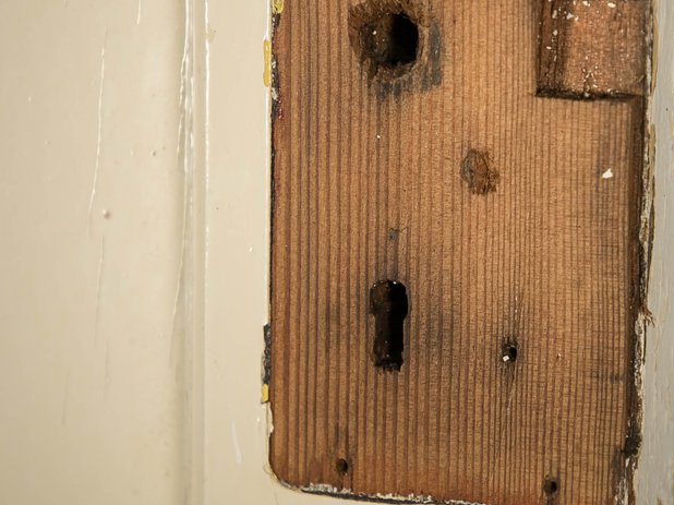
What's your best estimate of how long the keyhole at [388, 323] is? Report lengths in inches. ~0.8 inches.
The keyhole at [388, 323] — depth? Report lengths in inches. ~11.6 inches.
